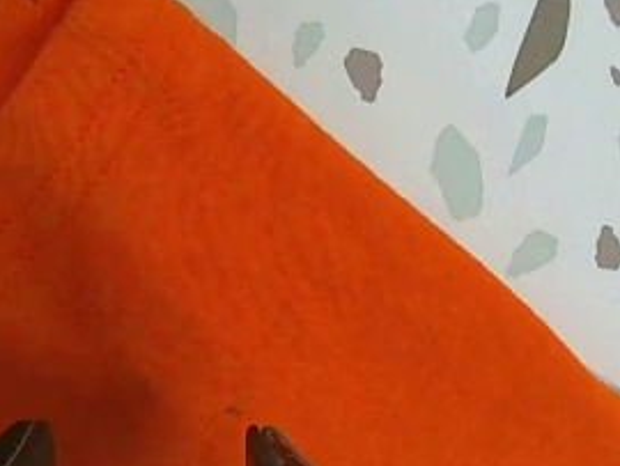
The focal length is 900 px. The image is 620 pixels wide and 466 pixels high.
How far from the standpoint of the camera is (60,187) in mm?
152

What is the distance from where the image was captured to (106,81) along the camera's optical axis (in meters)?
0.153

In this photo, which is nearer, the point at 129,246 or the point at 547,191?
the point at 129,246

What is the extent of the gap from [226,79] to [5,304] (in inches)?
2.24

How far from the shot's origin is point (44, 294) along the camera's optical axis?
155 mm

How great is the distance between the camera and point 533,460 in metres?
0.209

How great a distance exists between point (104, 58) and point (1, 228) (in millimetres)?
34

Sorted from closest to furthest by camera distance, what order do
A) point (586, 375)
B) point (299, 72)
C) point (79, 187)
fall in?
point (79, 187) < point (299, 72) < point (586, 375)

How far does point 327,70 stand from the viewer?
184mm

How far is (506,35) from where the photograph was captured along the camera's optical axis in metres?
0.204

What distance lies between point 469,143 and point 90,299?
91 mm

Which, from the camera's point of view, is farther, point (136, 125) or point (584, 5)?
point (584, 5)

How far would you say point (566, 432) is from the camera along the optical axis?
21.1 cm

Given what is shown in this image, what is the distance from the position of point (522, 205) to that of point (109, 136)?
0.327ft

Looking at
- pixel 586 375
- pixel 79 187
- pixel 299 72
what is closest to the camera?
pixel 79 187

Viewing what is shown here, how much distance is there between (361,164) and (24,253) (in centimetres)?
6.9

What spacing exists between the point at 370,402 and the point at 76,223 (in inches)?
2.96

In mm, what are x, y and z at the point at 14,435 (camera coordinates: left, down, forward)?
(44, 30, 128)

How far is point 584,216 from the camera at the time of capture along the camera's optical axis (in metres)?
0.218

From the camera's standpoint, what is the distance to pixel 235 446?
179 mm

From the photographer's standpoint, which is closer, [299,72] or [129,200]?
[129,200]

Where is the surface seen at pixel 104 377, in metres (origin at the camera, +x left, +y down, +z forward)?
(0.039, 0.027, 0.164)

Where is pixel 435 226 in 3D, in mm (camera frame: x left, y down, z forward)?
(-26, -1, 199)
